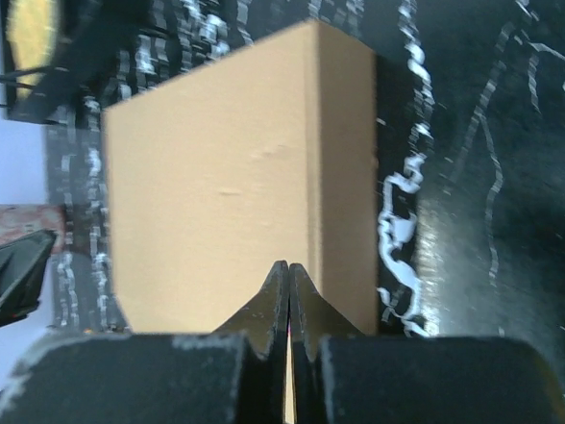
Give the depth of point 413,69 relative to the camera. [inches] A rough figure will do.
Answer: 9
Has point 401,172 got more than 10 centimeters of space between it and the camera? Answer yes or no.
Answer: yes
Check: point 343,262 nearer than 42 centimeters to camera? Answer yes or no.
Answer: yes
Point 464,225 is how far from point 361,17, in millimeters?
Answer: 147
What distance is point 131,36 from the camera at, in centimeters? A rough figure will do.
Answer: 39
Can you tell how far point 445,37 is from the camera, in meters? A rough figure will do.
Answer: 0.21
